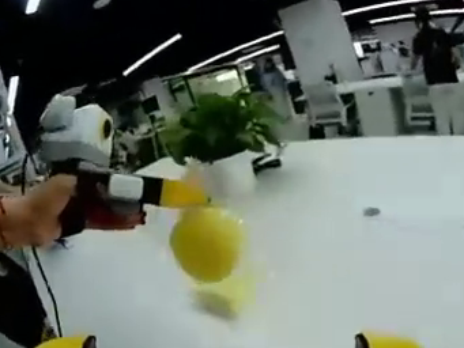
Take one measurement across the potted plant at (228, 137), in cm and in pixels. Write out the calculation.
Actual size ≈ 27.5 cm
Edge pixels: (200, 166), (265, 102)
Size in the image = √((265 − 200)² + (166 − 102)²) = 91 px
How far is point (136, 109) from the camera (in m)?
5.498
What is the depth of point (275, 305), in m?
0.426
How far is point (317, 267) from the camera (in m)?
0.472
